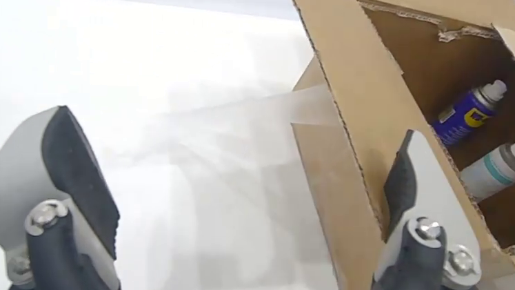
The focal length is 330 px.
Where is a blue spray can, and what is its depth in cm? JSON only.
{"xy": [471, 110], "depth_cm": 39.7}
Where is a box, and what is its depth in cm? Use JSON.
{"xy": [345, 97], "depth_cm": 19.1}
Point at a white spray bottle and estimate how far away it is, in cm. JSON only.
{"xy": [509, 164], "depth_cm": 33.7}
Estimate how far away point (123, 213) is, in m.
0.285
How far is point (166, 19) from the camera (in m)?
0.455
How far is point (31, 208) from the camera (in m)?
0.081
